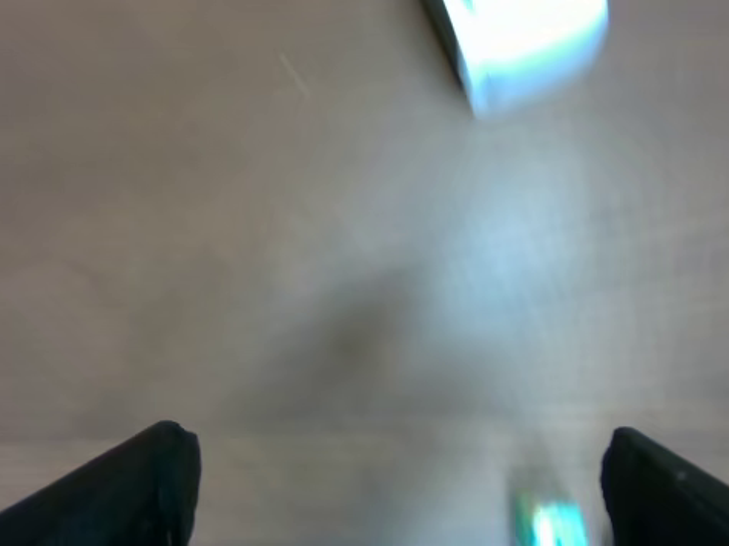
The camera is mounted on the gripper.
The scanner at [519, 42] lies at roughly twenty-seven centimetres from the camera.
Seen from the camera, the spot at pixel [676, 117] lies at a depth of twenty-nine centimetres.
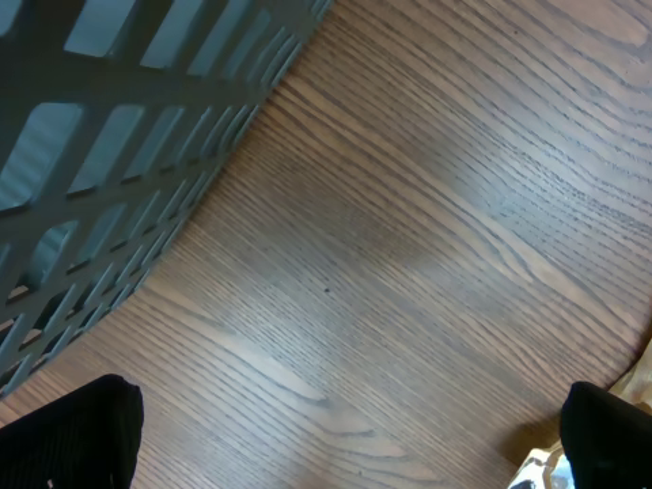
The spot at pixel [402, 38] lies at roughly twenty-four centimetres from the camera.
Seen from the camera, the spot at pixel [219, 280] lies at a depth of thirty centimetres.
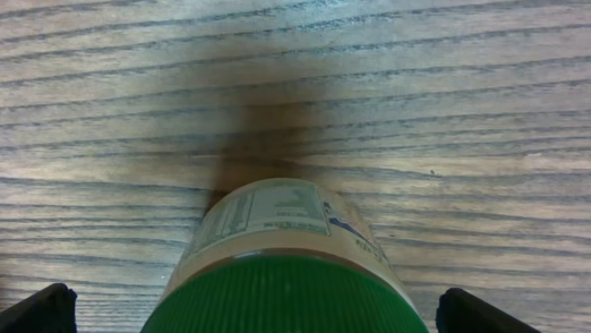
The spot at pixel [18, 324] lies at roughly seven centimetres from the camera.
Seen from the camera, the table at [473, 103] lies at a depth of thirteen centimetres.
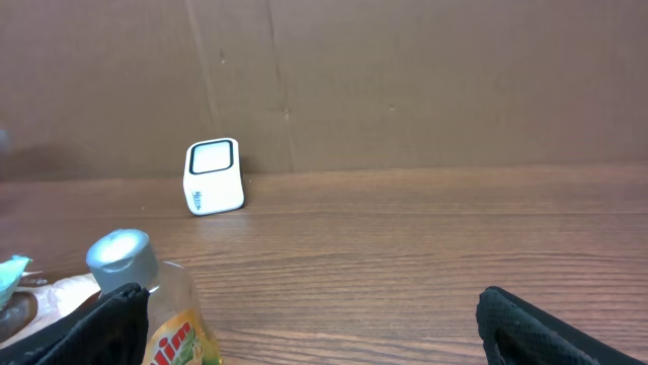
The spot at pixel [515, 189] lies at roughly fifty-one centimetres from the camera.
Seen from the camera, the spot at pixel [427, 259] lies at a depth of thirty-eight centimetres.
